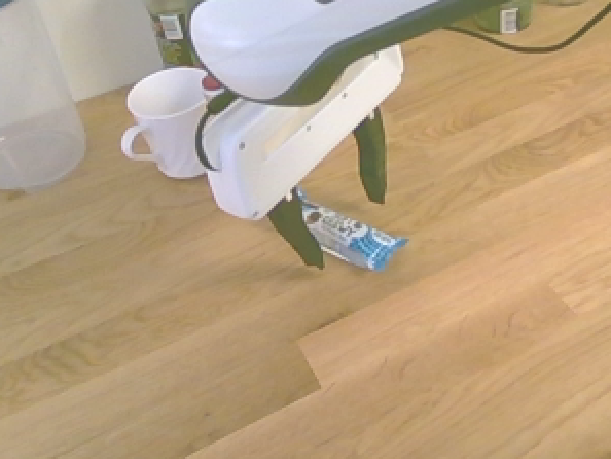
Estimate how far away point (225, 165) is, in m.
0.553
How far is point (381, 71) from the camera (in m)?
0.665
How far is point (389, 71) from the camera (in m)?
0.674
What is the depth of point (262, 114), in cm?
56.3
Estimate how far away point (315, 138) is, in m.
0.614
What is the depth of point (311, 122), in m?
0.607
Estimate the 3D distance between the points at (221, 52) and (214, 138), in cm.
14.2
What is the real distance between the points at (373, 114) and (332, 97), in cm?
6.5
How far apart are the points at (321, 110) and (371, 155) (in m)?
0.092
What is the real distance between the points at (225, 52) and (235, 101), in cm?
14.2
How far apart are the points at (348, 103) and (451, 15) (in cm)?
28.4
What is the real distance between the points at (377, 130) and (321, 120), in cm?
8.4
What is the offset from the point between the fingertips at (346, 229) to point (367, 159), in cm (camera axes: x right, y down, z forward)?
1.8, -6.1, -0.6
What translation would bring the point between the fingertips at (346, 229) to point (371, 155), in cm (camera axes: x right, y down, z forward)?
2.2, -6.5, -1.3
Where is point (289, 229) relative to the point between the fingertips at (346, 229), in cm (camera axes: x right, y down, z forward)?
-4.1, -0.9, -6.0
